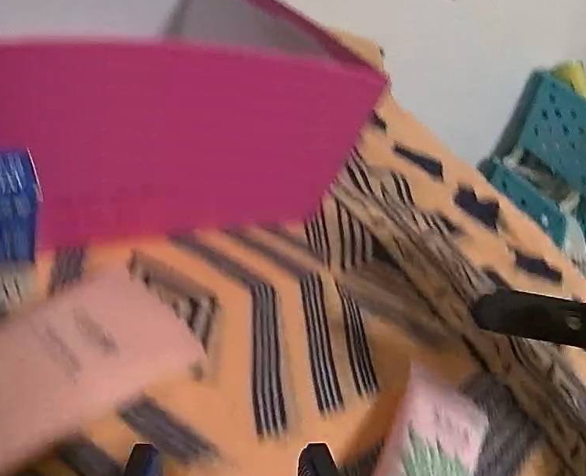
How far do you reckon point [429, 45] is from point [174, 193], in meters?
0.580 meters
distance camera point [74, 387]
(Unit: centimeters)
14.0 centimeters
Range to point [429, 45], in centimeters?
66.5 centimeters
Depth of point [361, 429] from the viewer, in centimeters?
19.5 centimeters
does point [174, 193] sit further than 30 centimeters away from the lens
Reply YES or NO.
NO
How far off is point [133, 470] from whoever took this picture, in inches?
3.7 inches
